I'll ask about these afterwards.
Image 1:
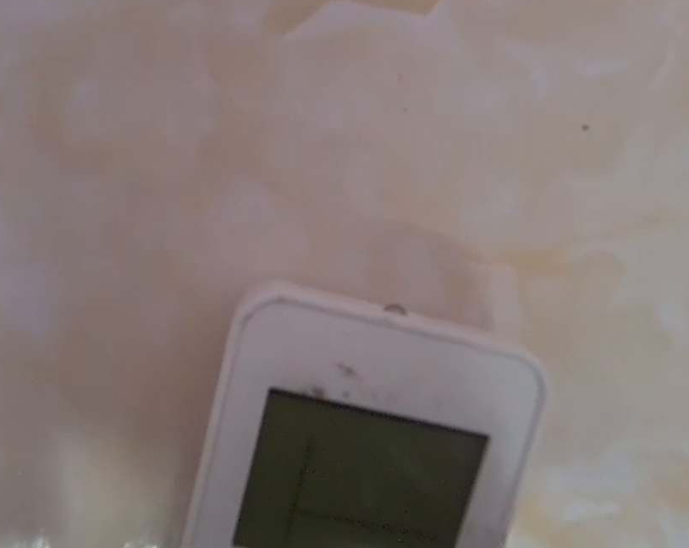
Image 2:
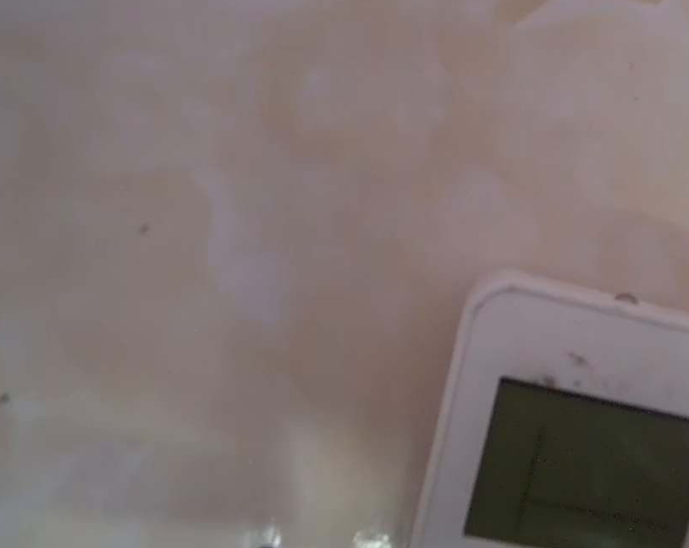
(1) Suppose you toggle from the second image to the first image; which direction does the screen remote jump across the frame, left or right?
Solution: left
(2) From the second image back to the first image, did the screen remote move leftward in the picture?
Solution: yes
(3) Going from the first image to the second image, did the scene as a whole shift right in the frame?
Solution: yes
